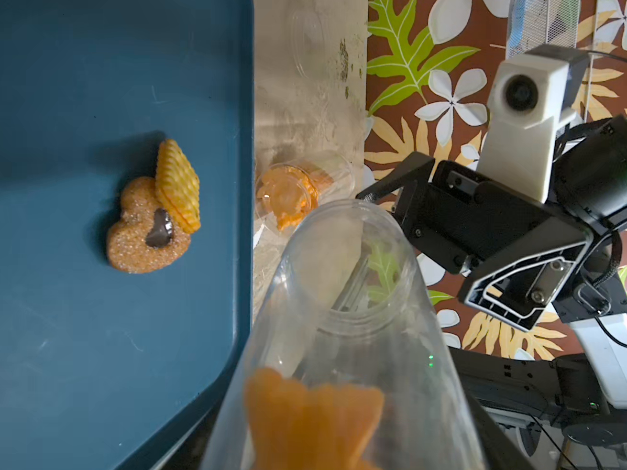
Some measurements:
If air were blown at the orange cookie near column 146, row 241 from the photo's middle outward, which way would the orange cookie be pushed, left or right?
Left.
Suppose the orange cookie gets bumped rightward in the photo. Does that move it toward the centre?
Yes.
